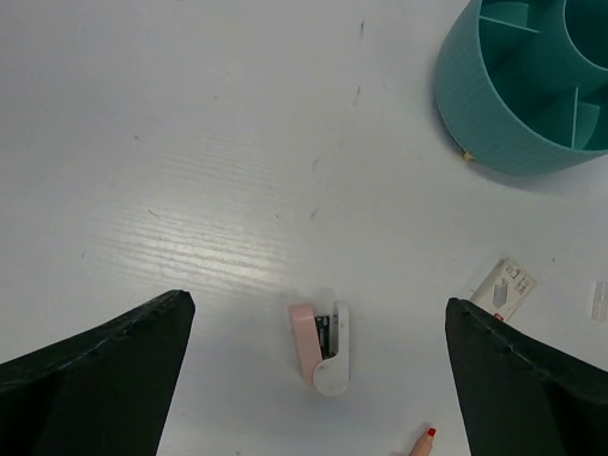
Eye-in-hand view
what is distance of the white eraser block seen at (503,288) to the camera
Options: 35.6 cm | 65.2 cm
35.6 cm

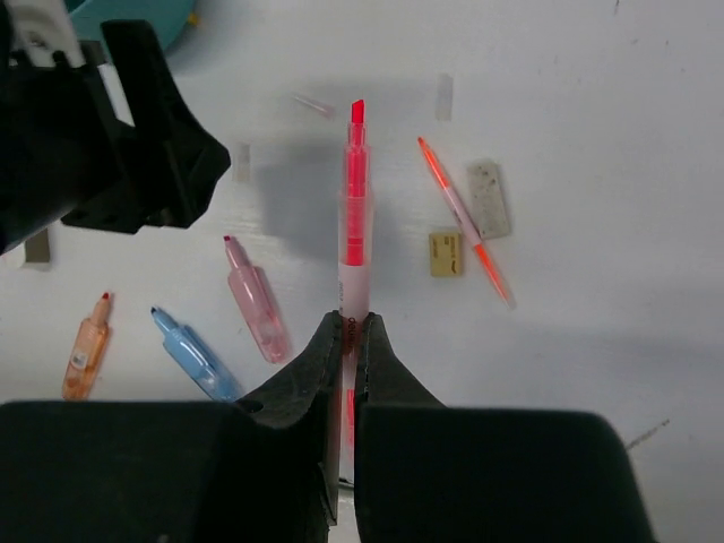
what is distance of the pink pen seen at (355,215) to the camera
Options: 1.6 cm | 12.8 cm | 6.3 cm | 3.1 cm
12.8 cm

